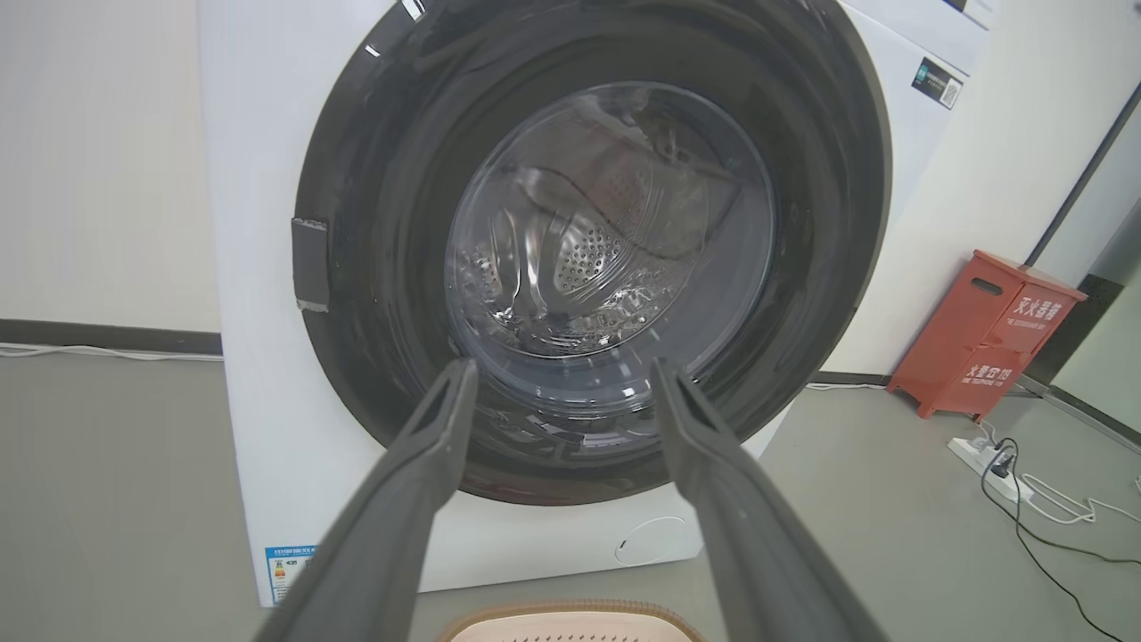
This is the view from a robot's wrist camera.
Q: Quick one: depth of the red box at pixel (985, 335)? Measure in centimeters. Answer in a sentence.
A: The red box at pixel (985, 335) lies at roughly 105.8 cm from the camera.
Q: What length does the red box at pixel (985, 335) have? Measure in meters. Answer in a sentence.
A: The object referred to as the red box at pixel (985, 335) is roughly 0.438 m long.
